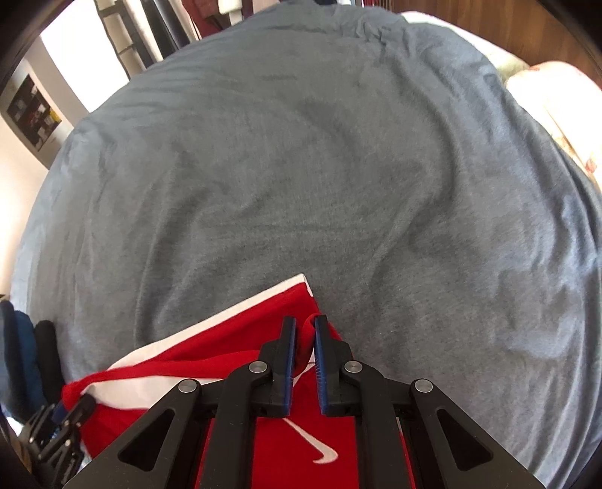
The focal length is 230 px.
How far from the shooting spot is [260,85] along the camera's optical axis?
0.922 feet

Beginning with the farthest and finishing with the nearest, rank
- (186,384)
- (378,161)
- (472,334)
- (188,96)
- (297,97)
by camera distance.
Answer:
(188,96) > (297,97) > (378,161) > (472,334) > (186,384)

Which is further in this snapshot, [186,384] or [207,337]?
[207,337]

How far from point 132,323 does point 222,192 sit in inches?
6.07

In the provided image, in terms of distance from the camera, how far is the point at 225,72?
0.337 m

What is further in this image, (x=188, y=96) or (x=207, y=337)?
(x=188, y=96)

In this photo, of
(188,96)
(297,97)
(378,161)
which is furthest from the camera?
(188,96)

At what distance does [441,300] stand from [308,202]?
0.421 feet

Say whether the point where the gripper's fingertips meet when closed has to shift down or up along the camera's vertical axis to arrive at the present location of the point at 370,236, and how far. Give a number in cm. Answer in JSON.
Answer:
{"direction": "up", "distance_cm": 5.3}

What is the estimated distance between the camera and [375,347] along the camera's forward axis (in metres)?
0.140

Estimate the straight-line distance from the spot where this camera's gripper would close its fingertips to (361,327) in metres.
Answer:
0.041

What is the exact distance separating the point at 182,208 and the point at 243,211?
0.070 meters

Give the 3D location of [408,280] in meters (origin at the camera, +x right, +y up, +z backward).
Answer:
(0.073, -0.015, -0.152)

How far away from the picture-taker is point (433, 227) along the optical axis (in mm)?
156

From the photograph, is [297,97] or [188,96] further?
[188,96]

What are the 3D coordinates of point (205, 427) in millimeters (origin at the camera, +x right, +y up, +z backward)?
(-34, -57, -58)

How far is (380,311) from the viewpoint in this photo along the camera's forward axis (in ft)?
0.486

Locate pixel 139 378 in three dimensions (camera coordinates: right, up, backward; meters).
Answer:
(-0.135, -0.098, -0.135)

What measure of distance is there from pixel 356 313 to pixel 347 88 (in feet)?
0.891

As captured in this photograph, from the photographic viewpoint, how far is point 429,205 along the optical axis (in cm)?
16.0

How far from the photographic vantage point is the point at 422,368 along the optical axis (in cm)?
12.8

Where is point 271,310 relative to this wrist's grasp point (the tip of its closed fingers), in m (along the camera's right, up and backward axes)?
(-0.022, 0.004, -0.011)

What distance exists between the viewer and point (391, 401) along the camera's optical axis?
64 mm

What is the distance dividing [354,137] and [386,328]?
0.170m

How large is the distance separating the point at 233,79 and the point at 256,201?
1.005 feet

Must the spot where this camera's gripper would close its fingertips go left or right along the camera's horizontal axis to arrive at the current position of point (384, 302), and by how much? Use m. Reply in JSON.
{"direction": "right", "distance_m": 0.053}

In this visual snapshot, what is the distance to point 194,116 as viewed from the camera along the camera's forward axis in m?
0.275
